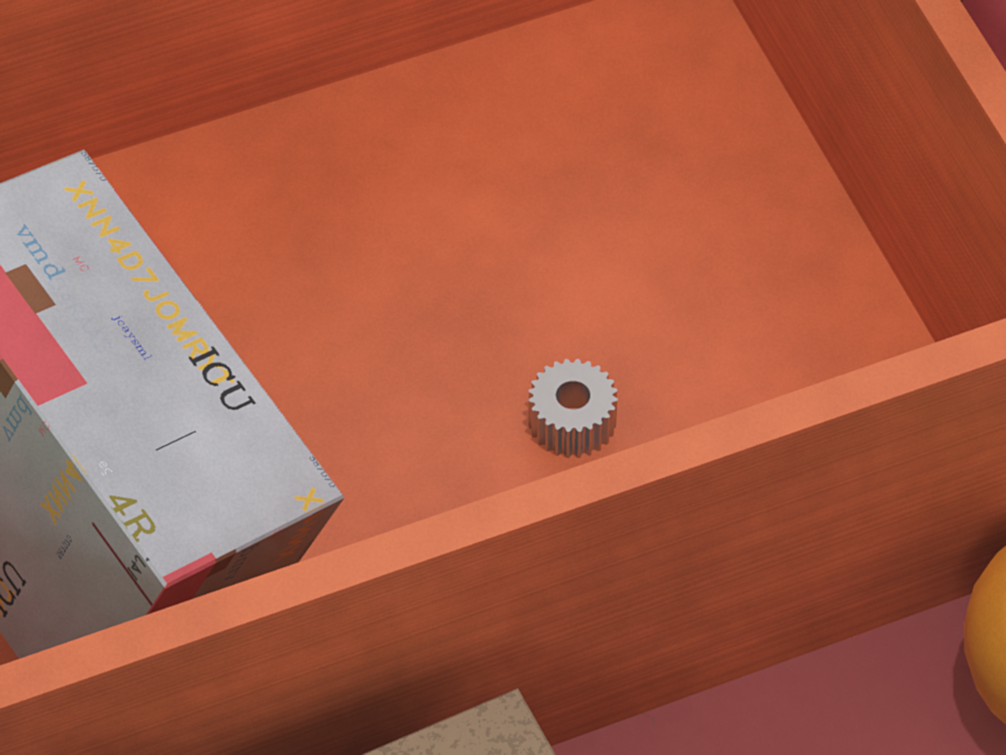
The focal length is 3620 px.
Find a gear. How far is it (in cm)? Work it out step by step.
Location: (572, 423)
Opposite edges: (573, 363), (573, 453)
Size in the image = 453 - 363 = 90 px
True size ≈ 2.7 cm
Depth = focal length · true size / size in the image = 3620 · 2.7 / 90 = 108.6 cm
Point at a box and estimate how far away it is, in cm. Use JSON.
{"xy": [127, 427], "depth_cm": 94.4}
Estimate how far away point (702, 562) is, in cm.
97.3
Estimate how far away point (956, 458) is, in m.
0.984
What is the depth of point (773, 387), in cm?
108.9
